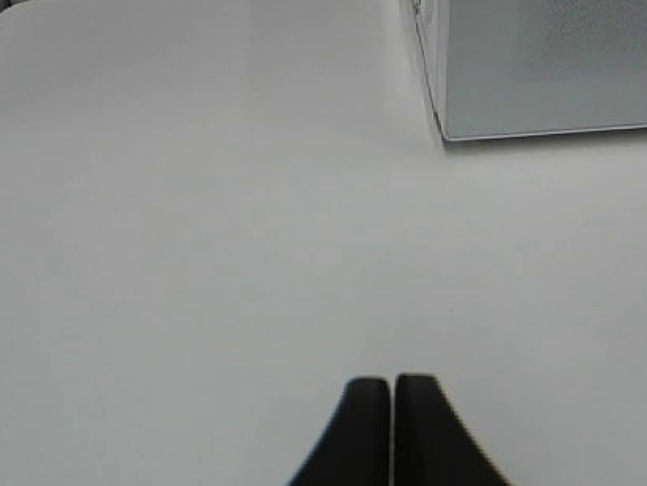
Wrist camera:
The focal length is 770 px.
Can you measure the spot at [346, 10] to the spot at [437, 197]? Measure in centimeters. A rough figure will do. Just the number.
25
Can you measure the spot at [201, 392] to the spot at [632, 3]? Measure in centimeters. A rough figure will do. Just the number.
34
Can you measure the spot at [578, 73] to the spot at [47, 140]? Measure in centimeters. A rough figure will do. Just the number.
38
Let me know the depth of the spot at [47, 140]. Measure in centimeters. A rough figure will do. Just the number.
59
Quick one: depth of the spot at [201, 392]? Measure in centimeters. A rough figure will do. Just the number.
43
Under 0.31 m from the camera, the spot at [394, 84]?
nope
